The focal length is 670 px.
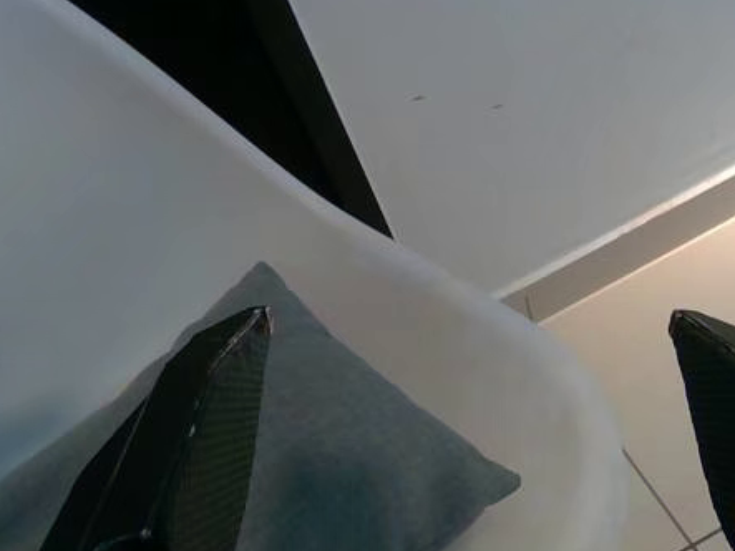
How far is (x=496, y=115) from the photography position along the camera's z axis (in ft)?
2.335

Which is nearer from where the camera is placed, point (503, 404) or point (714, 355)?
point (714, 355)

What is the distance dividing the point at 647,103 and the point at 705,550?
19.96 inches

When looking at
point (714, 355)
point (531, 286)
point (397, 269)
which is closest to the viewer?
point (714, 355)

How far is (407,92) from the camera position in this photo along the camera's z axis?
0.658 metres

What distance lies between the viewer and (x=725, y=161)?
0.880 metres

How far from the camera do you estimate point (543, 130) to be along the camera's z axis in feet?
2.444

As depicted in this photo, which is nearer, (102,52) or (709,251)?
(102,52)

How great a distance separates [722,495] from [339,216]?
459 millimetres

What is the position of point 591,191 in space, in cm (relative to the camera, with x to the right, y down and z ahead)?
(28.6, -10.8, 83.2)

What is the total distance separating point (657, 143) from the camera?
0.816 m

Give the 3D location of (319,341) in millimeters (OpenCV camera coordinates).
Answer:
(-30, 40, 422)

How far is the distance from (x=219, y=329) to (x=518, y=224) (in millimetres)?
755

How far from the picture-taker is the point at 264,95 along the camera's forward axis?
62.5 cm

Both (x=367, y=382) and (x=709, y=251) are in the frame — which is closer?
(x=367, y=382)

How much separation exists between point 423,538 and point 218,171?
0.313 meters

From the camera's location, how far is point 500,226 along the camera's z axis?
32.21 inches

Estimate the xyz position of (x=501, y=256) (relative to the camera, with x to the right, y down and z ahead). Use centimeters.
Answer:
(17.3, -2.6, 85.1)

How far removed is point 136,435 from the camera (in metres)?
0.082

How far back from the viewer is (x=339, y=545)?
353mm

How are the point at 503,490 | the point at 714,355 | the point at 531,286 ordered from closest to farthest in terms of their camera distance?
the point at 714,355 → the point at 503,490 → the point at 531,286

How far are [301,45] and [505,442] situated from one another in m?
0.381

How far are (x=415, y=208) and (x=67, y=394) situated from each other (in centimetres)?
40.1
